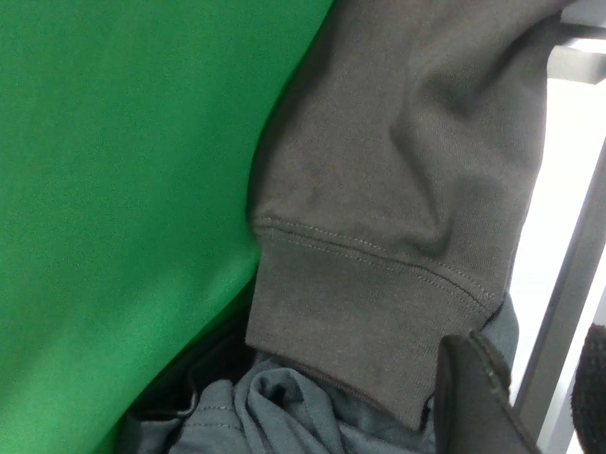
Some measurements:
The distance from the camera to pixel (295, 342) is 9 inches.
From where the picture was taken, pixel (522, 237) is about 8 inches away.
Out of pixel (582, 398) and pixel (406, 150), closest to the camera is pixel (582, 398).
Pixel (469, 61) has a depth from the camera of 8 inches.
Seen from the camera, pixel (185, 205) lies at a depth of 8 inches.
The range from the camera to pixel (230, 186) is 9 inches.
